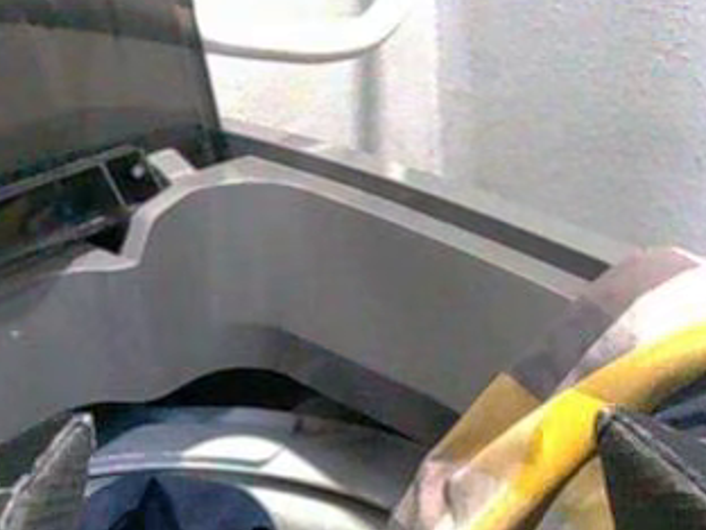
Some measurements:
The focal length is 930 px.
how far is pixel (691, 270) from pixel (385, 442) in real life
That's roughly 0.180 meters.
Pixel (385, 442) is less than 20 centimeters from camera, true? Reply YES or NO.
NO
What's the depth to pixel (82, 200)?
Close to 0.388 meters.
